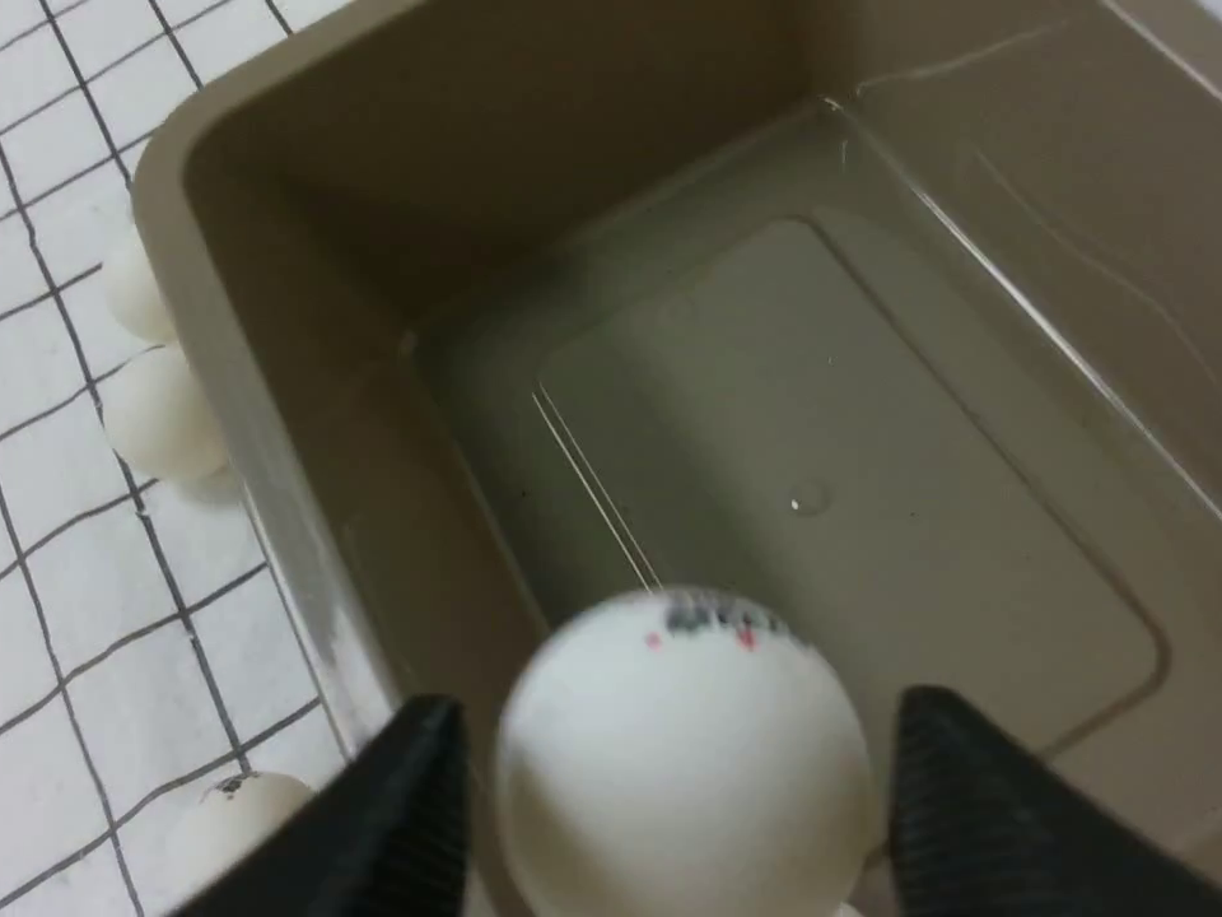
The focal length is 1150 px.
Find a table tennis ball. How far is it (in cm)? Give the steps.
Location: (684, 785)
Opposite edges: (498, 753), (866, 753)
Span in the image = 866 - 498 = 368 px
Real span ~ 3.6 cm
Depth = focal length * real span / span in the image = 1150 * 3.6 / 368 = 11.2 cm
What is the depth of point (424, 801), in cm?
9.9
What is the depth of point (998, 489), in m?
0.306
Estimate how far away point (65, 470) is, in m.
0.373
